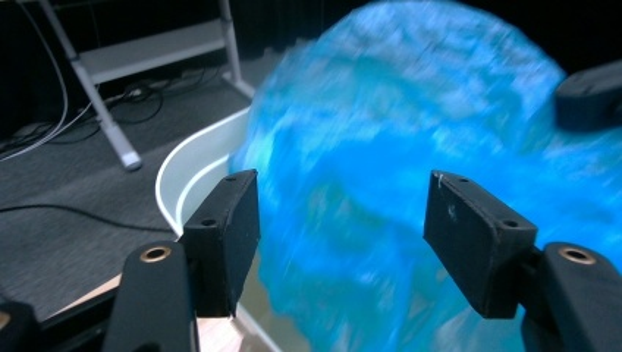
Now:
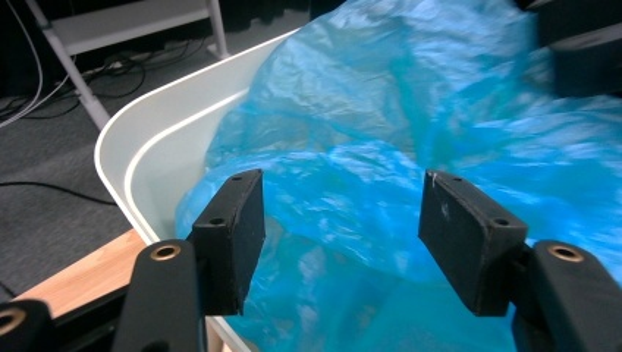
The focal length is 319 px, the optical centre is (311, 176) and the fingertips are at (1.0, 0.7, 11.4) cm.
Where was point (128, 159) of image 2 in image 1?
[178, 193]
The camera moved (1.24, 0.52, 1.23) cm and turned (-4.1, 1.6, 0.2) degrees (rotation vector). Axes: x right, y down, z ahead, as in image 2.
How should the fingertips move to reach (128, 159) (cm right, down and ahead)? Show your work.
In image 1: (178, 193)
Lens distortion: small
With the camera's turn undone = (178, 193) rotated by (4.1, -1.6, -0.2) degrees = (168, 171)
Shift in x = 168 - 128 = 40 px
Pixels from centre = 168 - 311 = -143 px
Depth = (focal length × move right - pixels from centre × move ahead) / shift = (319 × 1.24 - (-143) × 1.23) / 40 = (395.56 - (-175.89)) / 40 = 571.45 / 40 = 14.3 cm
Right of the camera = (x - centre x) × depth / focal length = (128 - 311) × 14.3 / 319 = -8.2 cm
Down from the camera = (y - centre y) × depth / focal length = (159 - 176) × 14.3 / 319 = -0.8 cm
From the fingertips = (right, down, depth) - fingertips = (-8.2, -0.8, 14.3) - (1.0, 0.7, 11.4) = (-9.2, -1.5, 2.9) cm
Between the fingers? no
